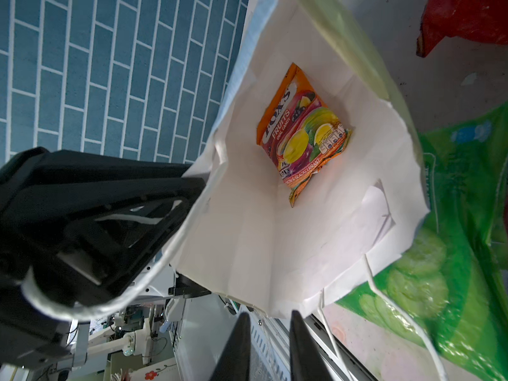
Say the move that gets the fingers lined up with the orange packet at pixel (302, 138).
4.4 centimeters to the right, 3.2 centimeters up.
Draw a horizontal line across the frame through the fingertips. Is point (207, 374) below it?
Yes.
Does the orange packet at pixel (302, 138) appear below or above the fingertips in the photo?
Above.
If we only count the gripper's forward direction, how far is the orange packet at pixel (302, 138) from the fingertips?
Approx. 19.7 centimeters.
